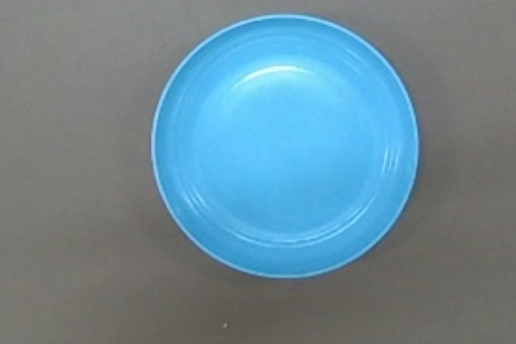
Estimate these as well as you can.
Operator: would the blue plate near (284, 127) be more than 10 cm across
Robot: yep
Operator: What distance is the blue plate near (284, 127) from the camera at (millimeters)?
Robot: 558
